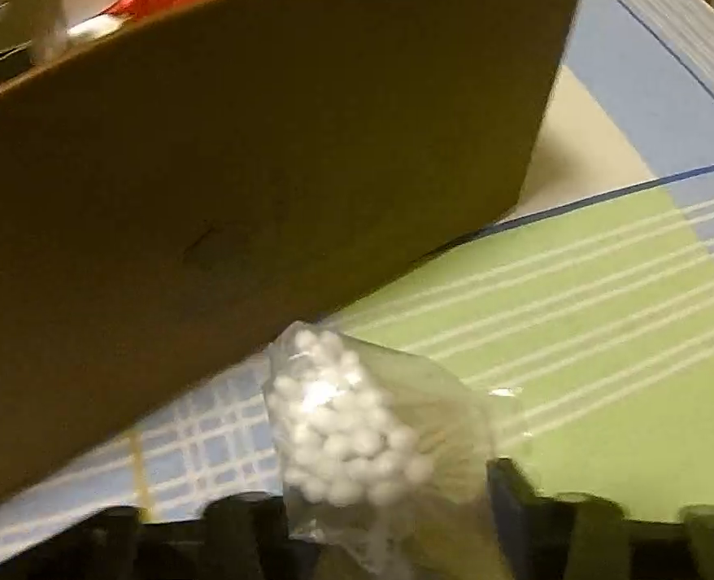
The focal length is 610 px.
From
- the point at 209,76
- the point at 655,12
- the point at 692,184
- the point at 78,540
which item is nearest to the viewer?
the point at 78,540

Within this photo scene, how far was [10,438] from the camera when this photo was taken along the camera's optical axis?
0.143m

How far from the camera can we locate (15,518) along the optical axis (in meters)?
0.160

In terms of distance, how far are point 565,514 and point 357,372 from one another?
0.159 ft

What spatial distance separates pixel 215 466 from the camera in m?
0.171

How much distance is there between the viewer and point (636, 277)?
0.206 metres

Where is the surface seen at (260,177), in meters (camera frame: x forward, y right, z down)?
(0.133, -0.022, -0.025)

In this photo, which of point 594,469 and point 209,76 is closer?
point 209,76

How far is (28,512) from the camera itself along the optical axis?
16.1cm

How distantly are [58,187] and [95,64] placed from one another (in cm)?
2.5

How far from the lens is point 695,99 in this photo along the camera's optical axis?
0.267m

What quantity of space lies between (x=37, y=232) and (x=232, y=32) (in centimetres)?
5.2

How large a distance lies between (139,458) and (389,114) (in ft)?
0.403

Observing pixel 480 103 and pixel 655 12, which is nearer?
pixel 480 103

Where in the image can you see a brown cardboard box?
(159, 195)

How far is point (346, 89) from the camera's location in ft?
0.416

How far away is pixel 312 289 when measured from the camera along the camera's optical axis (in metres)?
0.182

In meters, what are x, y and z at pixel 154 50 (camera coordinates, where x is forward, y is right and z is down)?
(0.093, -0.035, -0.040)
